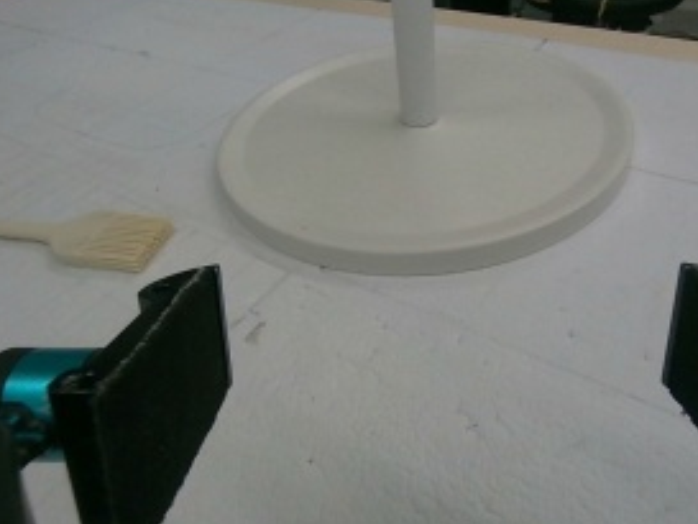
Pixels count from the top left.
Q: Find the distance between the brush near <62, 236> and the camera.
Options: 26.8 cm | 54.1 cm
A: 26.8 cm
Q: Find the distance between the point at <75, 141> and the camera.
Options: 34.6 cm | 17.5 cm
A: 34.6 cm
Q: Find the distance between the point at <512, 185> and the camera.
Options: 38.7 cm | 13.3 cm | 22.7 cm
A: 22.7 cm
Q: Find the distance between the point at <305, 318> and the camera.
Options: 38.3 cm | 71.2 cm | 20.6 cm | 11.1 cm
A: 20.6 cm
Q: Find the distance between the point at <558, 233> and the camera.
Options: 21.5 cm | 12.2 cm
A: 21.5 cm
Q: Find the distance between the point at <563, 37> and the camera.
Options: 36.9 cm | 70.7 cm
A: 36.9 cm
